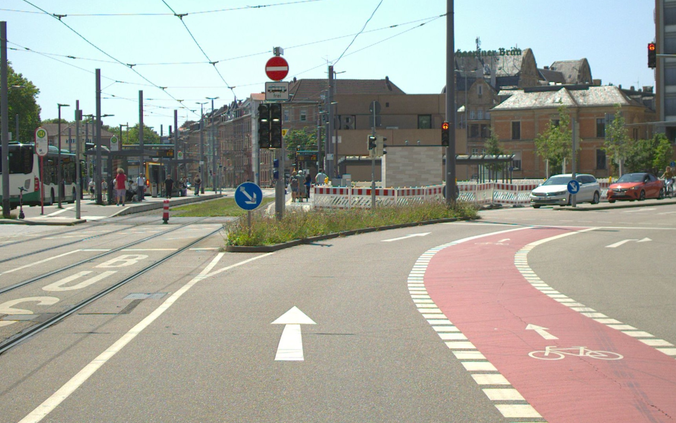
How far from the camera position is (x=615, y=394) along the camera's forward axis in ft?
33.0

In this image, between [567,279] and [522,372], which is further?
[567,279]

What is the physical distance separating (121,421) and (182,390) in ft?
4.07

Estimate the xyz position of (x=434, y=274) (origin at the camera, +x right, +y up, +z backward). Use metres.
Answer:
(1.63, -1.05, -22.72)

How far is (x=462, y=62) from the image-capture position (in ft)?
149

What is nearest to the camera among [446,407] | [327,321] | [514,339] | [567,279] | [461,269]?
[446,407]

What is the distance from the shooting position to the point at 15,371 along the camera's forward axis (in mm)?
11179

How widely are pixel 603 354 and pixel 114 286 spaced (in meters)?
9.40

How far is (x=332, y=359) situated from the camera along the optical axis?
1195 centimetres

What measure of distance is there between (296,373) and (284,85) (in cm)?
2191

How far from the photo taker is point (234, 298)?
696 inches

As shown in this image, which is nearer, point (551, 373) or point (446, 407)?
point (446, 407)

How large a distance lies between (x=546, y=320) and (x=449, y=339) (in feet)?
7.45

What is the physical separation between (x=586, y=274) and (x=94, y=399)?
14427 millimetres

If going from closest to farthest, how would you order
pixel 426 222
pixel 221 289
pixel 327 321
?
pixel 327 321
pixel 221 289
pixel 426 222

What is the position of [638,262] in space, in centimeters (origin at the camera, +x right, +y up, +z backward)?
(582, -97, -2622)

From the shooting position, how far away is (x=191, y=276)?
21.8 metres

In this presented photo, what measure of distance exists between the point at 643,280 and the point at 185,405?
1392 cm

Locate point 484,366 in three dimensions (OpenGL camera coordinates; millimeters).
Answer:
(1234, -1301, -11418)

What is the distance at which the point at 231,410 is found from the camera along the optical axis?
9.32m

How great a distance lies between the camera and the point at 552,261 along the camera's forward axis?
26.2 metres

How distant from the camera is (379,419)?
29.6ft

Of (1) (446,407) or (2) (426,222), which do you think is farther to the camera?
(2) (426,222)
